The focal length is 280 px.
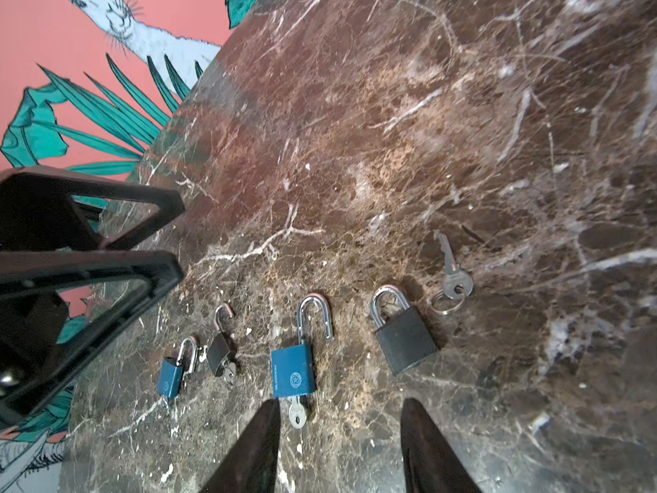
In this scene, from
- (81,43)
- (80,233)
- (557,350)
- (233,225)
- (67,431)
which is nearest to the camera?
(557,350)

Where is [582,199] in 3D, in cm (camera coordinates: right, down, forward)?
(12.7, -2.2, 13.4)

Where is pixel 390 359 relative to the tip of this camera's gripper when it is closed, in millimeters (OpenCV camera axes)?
(36, 12, 74)

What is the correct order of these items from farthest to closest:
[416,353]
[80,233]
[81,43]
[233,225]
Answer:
[81,43], [233,225], [80,233], [416,353]

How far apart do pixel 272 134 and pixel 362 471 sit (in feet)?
1.023

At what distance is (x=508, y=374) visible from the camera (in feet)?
0.451

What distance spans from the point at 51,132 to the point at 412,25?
754mm

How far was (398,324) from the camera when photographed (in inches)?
6.63

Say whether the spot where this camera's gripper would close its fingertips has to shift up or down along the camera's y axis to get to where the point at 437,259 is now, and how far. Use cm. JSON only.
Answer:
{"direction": "up", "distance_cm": 4.5}

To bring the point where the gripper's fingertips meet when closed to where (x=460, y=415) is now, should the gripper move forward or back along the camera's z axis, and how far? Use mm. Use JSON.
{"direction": "forward", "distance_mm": 54}

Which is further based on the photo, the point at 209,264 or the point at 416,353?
the point at 209,264

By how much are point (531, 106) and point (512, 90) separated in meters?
0.016

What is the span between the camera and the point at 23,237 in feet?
0.526

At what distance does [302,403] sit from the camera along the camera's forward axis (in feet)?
0.688

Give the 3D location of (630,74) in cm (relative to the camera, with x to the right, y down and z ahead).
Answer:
(14.9, -7.9, 13.3)

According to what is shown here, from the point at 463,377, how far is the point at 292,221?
0.188 meters

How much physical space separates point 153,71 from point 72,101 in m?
0.177

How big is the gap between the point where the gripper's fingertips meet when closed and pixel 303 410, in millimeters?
130

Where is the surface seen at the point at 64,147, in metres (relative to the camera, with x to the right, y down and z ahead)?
(-0.583, -0.205, 0.640)

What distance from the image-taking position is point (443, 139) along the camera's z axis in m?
0.189

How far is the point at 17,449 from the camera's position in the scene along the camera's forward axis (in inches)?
22.25

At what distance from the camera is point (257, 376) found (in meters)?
0.257

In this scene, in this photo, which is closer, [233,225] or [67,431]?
[233,225]

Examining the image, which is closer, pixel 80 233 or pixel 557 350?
pixel 557 350

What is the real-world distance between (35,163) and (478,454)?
3.128ft

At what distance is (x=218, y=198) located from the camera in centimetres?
37.9

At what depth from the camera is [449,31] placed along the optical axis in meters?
0.204
